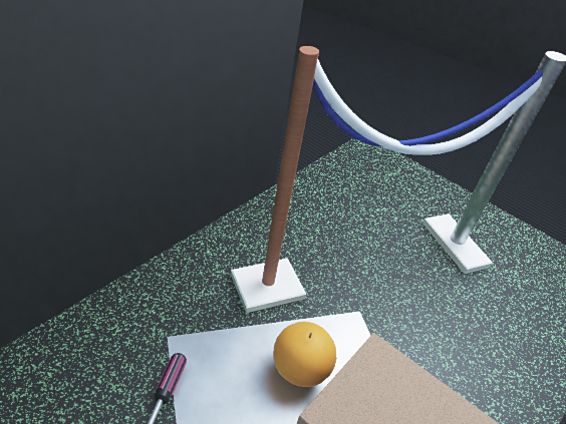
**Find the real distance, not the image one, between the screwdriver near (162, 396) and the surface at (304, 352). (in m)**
0.173m

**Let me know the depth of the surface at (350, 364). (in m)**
0.574m

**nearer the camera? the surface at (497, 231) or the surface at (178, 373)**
the surface at (178, 373)

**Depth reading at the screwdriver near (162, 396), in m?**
0.564m

